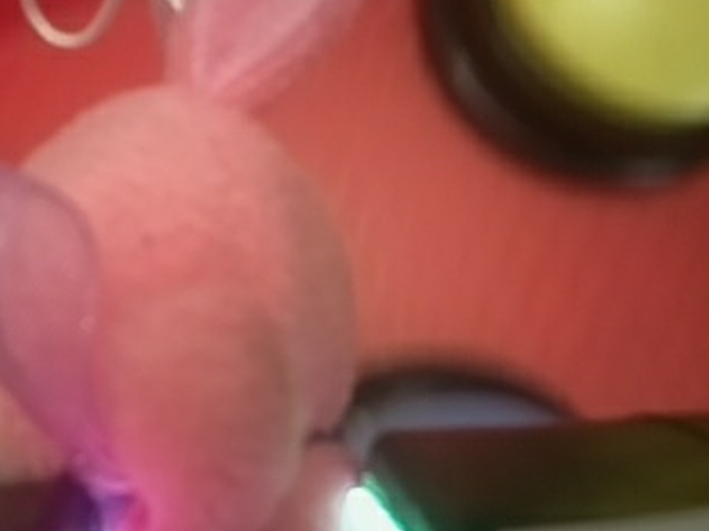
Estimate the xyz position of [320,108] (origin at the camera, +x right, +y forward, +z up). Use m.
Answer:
(-0.007, 0.174, 0.036)

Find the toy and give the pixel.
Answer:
[201, 329]

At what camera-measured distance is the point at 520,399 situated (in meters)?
0.152

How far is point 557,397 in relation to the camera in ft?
0.555

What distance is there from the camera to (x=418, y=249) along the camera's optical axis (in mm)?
175

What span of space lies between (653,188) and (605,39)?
4.8cm

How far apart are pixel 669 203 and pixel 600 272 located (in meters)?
0.024

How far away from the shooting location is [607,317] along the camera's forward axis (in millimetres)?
182

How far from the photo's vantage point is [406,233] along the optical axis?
17.5 centimetres

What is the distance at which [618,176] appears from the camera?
175 mm

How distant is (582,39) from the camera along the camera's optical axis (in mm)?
149

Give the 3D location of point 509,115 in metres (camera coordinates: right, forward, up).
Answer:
(0.033, 0.165, 0.032)

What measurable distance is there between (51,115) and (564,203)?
0.121m

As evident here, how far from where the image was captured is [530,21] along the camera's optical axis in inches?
5.85
